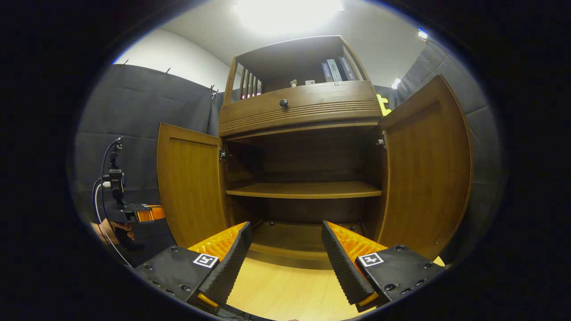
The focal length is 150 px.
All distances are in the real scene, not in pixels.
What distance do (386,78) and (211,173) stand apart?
174.1 centimetres

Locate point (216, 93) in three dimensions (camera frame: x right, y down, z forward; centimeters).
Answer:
(-67.2, -76.5, 109.6)

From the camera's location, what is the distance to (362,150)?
0.65 metres

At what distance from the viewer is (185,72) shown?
35.05 inches

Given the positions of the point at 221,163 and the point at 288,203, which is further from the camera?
the point at 288,203

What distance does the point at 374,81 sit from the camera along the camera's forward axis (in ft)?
3.36

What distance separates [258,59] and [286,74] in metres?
0.21

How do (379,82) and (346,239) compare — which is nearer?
(346,239)

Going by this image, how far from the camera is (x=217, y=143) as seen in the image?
462mm

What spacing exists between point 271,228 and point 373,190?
22.12 inches

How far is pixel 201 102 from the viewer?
996 millimetres

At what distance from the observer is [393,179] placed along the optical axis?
266 millimetres

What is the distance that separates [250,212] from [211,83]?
1.58 meters

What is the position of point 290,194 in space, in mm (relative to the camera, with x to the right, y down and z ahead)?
(11, 101, 408)

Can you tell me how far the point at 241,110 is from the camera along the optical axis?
45.1 centimetres

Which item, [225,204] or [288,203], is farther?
[288,203]

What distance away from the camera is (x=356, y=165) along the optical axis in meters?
0.66

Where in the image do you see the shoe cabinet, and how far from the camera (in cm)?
(308,147), 73.5 cm
